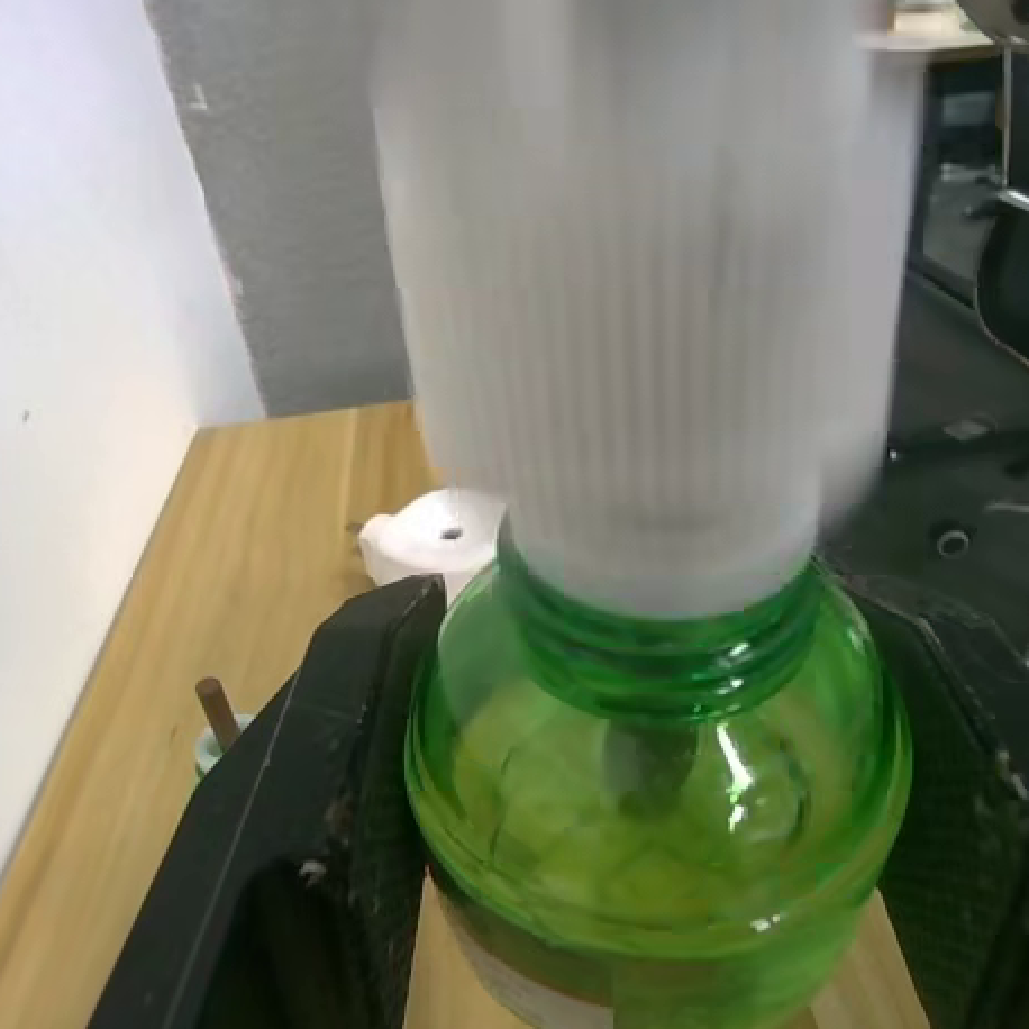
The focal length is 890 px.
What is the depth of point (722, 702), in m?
0.06
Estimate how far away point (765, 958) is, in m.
0.07
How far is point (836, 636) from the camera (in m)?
0.07
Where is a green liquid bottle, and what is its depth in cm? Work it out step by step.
Pixel: (695, 897)
Endpoints: (410, 784), (896, 826)
Size in the image = √((896 − 410)² + (826 − 784)²) = 488 px
Actual size ≈ 3.8 cm
Distance from the camera = focal length × actual size ÷ size in the image = 890 × 3.8 ÷ 488 = 6.9 cm
